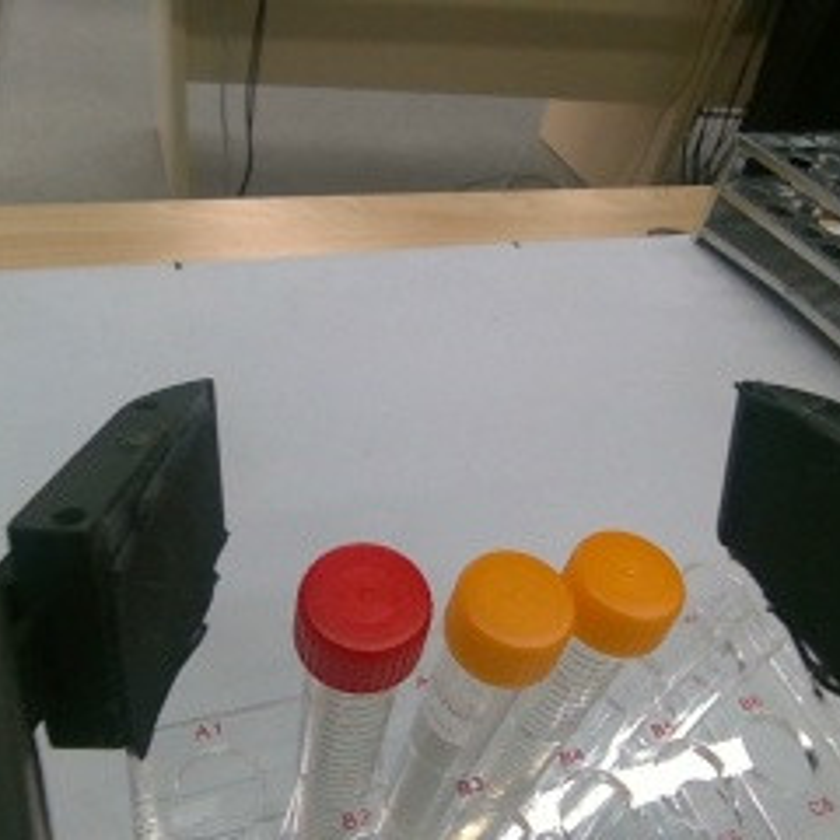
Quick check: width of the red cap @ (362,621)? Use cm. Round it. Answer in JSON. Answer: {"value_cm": 2}
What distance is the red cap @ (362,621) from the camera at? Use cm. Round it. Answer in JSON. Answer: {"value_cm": 11}
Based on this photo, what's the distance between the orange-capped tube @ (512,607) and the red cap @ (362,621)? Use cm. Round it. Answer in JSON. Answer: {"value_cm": 3}
